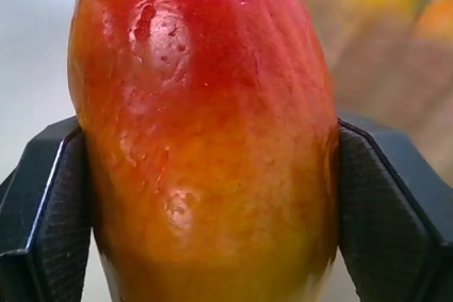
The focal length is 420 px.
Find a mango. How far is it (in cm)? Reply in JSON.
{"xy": [203, 129], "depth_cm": 6.8}
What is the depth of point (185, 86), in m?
0.070
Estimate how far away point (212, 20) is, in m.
0.073
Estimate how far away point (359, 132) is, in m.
0.076
